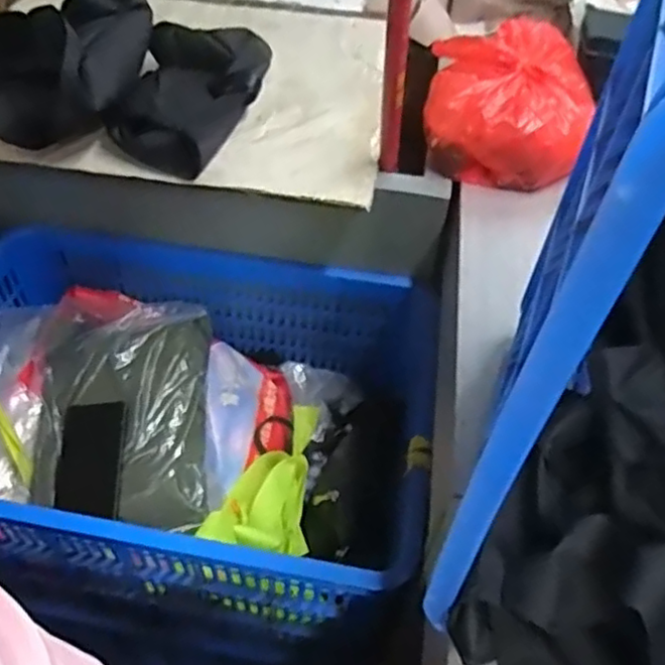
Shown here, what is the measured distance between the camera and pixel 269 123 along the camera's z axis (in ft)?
2.741

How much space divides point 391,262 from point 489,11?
0.445 meters

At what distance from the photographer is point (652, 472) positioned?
42.1 cm

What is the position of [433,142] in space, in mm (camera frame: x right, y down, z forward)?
(118, -225, 795)

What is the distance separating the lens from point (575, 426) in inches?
17.35

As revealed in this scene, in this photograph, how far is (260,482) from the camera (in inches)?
33.25

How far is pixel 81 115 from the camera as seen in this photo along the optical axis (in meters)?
0.717

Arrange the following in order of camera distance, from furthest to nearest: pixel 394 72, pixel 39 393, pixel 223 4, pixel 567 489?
1. pixel 223 4
2. pixel 39 393
3. pixel 394 72
4. pixel 567 489

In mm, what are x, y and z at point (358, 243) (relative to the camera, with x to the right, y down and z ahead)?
(30, -113, 848)

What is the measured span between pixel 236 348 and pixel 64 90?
1.459 feet

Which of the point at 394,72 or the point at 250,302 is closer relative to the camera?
the point at 394,72

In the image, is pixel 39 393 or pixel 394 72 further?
pixel 39 393

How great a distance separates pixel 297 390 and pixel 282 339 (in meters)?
0.083

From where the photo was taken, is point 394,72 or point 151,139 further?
point 151,139

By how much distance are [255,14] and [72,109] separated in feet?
1.445

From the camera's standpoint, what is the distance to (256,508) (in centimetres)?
81.1

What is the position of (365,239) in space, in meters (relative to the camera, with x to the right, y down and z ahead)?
(0.039, -0.117, 0.839)

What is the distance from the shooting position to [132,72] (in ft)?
2.596

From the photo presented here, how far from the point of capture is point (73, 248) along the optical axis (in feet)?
3.000

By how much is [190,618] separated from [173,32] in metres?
0.738

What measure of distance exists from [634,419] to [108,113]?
63.4 cm

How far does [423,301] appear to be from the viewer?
87.1 centimetres

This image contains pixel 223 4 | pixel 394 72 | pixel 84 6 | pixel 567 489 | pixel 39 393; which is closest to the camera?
pixel 567 489
